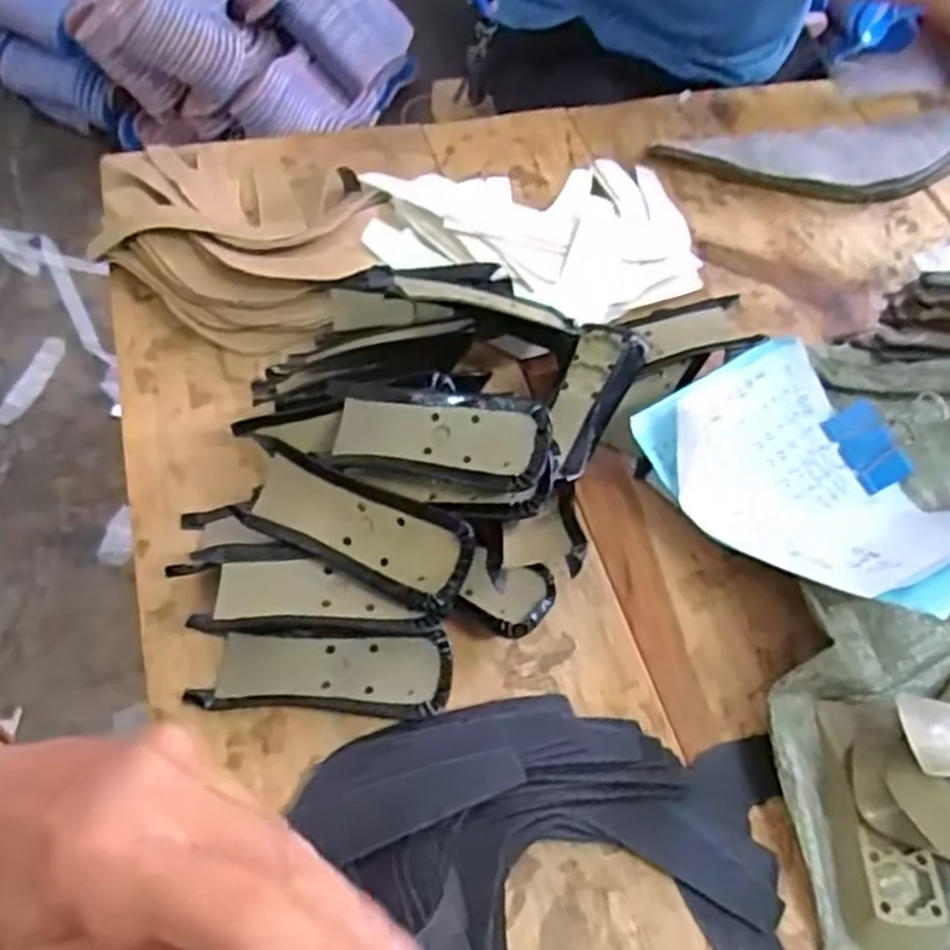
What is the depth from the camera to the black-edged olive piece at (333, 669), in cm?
37.1
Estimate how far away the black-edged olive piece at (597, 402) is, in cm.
45.3
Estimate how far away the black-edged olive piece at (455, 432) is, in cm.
39.3
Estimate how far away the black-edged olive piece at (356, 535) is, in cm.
38.1
